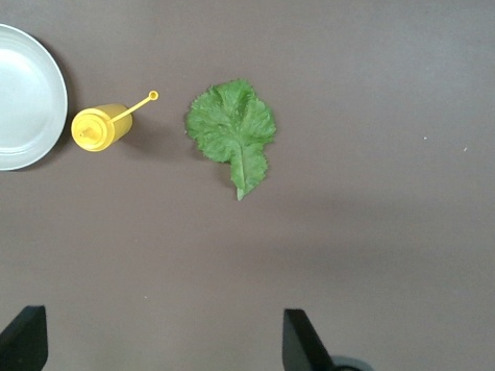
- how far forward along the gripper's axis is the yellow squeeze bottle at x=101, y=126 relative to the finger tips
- 27.8 cm in the pointing direction.
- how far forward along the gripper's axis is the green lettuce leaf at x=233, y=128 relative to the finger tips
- 41.7 cm in the pointing direction.
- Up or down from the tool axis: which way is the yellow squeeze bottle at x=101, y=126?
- Move the gripper up.
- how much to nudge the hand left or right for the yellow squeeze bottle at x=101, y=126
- Just about 8.7 cm left.
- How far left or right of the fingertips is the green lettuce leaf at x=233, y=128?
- 6.9 cm right, more or less.
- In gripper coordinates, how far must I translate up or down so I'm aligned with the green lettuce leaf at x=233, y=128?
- Go 7.2 cm up.
